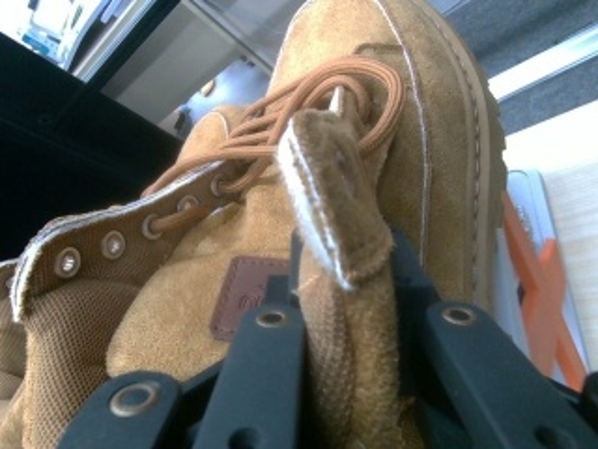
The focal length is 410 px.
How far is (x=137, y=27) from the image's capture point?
3.009 ft

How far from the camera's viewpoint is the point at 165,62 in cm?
145.4

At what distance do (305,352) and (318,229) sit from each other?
0.072 feet

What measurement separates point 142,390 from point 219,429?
1.7 centimetres

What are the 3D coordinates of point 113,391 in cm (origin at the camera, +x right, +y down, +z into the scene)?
(-2.8, 2.5, 6.1)

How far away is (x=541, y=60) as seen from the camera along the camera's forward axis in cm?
103.4

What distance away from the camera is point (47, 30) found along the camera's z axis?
138.4 centimetres

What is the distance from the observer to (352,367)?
0.221 feet

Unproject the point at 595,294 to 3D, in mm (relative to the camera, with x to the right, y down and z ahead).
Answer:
(222, 52, 298)

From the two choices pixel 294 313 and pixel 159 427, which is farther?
pixel 294 313

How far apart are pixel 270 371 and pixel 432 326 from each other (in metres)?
0.029

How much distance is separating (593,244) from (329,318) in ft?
1.073

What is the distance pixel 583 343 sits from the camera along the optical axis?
0.959ft

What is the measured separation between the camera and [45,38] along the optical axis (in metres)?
1.389

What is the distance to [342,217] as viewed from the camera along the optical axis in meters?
0.076

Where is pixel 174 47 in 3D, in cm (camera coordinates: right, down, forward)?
(-42.9, -61.0, 140.5)

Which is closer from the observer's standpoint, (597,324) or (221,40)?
(597,324)

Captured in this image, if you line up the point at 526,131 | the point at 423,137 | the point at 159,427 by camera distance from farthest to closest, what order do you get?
the point at 526,131, the point at 423,137, the point at 159,427

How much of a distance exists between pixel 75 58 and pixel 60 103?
19.08 inches

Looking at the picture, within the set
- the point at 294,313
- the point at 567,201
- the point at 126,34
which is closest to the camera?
the point at 294,313

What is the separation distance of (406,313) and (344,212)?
2.3 cm

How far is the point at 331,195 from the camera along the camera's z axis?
7.7 cm

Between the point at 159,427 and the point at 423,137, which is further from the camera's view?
the point at 423,137
